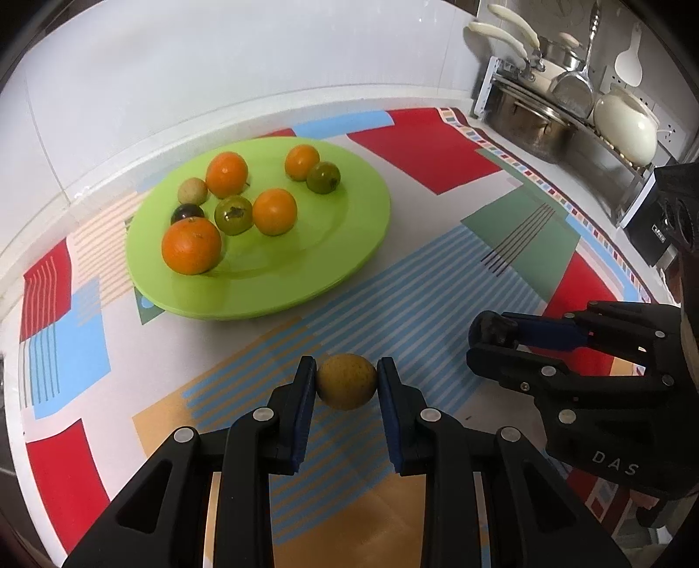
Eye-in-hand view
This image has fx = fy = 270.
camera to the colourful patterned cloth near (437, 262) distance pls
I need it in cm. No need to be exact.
Approx. 19 cm.
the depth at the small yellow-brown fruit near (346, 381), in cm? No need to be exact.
Approx. 10 cm.
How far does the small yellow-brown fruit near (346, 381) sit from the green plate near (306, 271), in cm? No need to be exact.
Approx. 8 cm.
